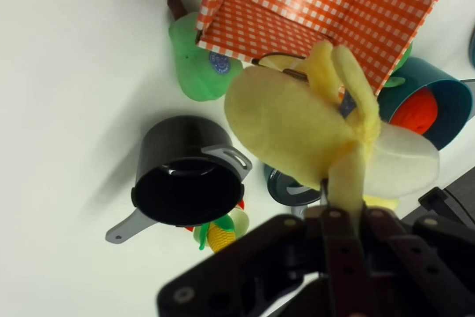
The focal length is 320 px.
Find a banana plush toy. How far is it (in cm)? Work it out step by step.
Position in the image: (375, 160)
Opposite edges: (284, 173), (373, 94)
Apparent size = √((373 − 284)² + (173 − 94)²) = 119 px
Physical size ≈ 5.9 cm
Distance from the camera = focal length × physical size / apparent size = 320 × 5.9 / 119 = 15.9 cm
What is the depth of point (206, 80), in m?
0.30
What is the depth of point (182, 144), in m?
0.33
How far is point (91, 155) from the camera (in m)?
0.39
